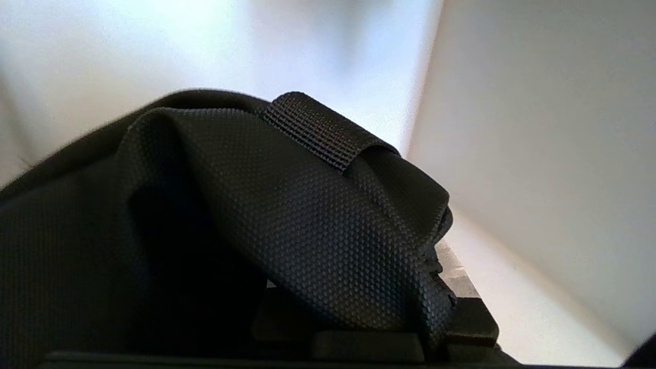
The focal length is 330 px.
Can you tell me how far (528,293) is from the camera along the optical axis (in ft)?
1.737

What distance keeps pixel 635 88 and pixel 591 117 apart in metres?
0.057

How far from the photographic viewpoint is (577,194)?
1.615 feet

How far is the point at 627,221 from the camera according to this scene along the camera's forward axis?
44.4 cm

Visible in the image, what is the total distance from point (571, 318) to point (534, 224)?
0.500 ft

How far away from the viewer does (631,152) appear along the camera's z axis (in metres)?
0.421

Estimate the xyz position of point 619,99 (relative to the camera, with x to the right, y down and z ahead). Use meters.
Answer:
(0.368, -0.112, 0.418)

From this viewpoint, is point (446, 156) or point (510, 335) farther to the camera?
point (446, 156)

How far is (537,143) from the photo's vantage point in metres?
0.528

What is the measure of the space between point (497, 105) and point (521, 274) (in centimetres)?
29.5

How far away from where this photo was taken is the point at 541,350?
44.7 centimetres

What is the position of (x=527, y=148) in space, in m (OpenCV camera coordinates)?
(0.328, -0.064, 0.548)

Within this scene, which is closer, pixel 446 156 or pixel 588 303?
pixel 588 303

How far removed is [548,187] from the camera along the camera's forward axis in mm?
532

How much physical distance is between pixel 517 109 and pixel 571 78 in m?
0.091

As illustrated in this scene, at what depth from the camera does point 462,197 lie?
707mm

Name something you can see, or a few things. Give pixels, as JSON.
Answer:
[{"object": "bag", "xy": [287, 215]}]
